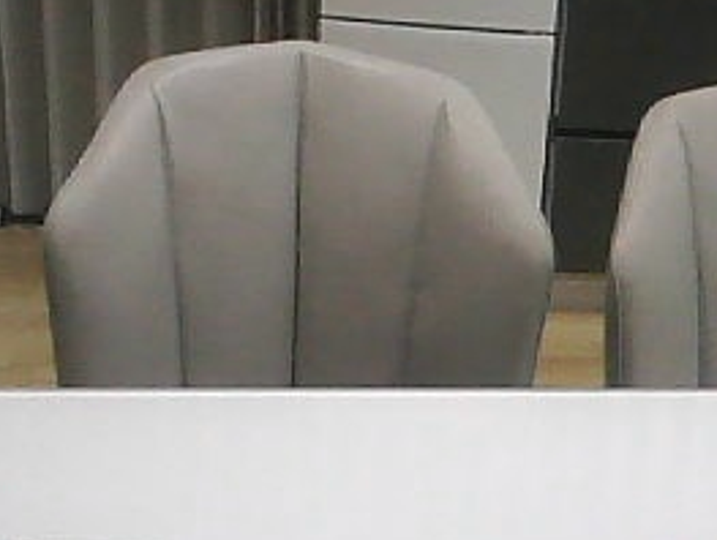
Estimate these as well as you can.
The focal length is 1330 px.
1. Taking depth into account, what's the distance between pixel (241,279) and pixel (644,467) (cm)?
Around 63.7 centimetres.
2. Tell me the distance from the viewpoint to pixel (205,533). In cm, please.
Around 72.1 centimetres.
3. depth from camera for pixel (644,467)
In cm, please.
Around 81.2 centimetres.
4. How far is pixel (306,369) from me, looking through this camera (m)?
Around 1.400 metres.
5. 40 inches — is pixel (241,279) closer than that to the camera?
No.
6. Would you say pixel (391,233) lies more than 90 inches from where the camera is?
No.
